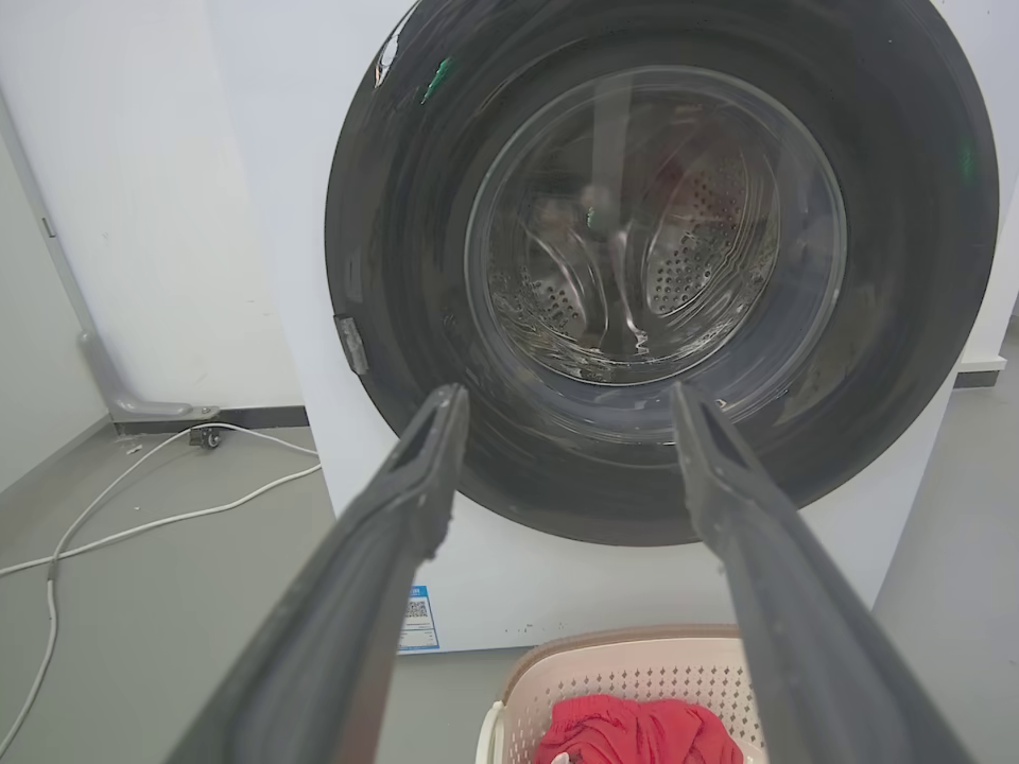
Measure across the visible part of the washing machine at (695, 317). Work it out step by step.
Physical span: about 54.8 cm
Edge pixels: (286, 328), (977, 311)
Span in the image = sqrt((977 - 286)^2 + (328 - 311)^2) = 691 px
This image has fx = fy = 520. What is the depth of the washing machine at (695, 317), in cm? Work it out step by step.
Depth = focal length * physical span / span in the image = 520 * 54.8 / 691 = 41.2 cm
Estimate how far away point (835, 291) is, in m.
0.420
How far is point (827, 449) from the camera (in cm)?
45.2
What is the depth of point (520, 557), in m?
0.558
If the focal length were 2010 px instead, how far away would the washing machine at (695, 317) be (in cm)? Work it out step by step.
Depth = focal length * physical span / span in the image = 2010 * 54.8 / 691 = 159.4 cm
